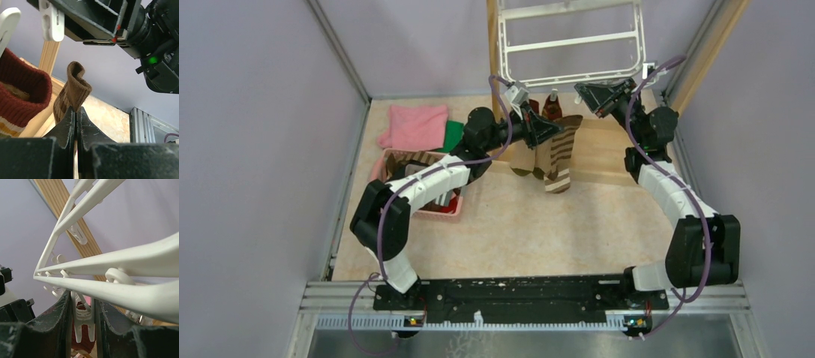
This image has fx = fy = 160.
camera range to pixel (51, 67): 20 inches
camera-to-pixel (161, 32) distance: 10 inches
pixel (4, 65) depth from viewpoint: 5 inches
